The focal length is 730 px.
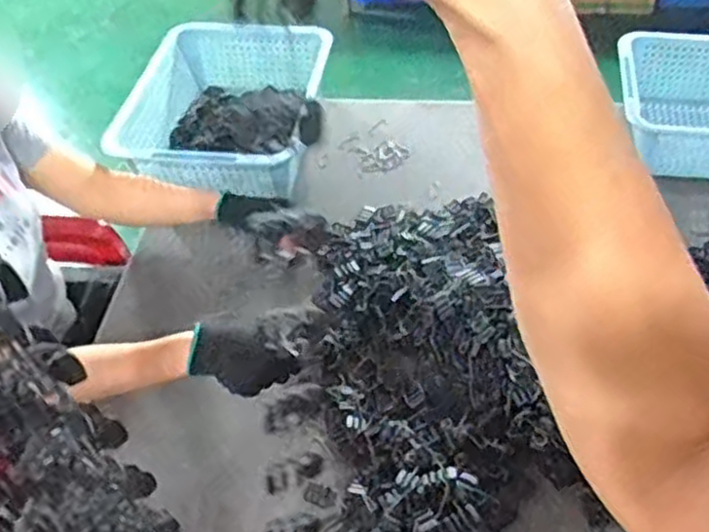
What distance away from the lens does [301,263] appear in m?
1.106

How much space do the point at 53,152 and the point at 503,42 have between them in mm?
982

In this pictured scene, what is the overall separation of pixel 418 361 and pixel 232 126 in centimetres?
59.3

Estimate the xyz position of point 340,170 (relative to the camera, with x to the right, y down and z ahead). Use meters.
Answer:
(-0.022, -0.164, 1.269)

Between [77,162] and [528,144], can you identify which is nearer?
[528,144]

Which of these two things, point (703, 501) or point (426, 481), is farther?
point (426, 481)

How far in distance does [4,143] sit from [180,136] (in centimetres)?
31.3

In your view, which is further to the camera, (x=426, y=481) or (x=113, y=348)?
(x=113, y=348)

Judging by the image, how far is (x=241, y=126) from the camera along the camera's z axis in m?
1.306

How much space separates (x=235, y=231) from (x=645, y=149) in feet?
2.255

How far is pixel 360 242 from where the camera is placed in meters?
1.118

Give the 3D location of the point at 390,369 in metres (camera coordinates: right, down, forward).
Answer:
(0.047, 0.135, 0.946)

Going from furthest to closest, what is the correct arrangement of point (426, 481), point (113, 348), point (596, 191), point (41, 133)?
point (41, 133), point (113, 348), point (426, 481), point (596, 191)

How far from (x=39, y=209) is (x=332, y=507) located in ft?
2.076

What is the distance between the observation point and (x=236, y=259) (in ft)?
3.610

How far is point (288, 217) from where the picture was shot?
113.4 cm

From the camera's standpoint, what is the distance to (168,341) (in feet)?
2.968

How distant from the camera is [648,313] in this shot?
261 millimetres

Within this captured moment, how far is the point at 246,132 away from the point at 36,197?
34.9cm

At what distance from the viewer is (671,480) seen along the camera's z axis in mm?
274

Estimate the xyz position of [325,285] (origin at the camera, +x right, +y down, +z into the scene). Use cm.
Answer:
(-3.9, 2.9, 105.9)

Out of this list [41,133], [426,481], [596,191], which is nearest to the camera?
[596,191]

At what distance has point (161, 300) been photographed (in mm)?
1059
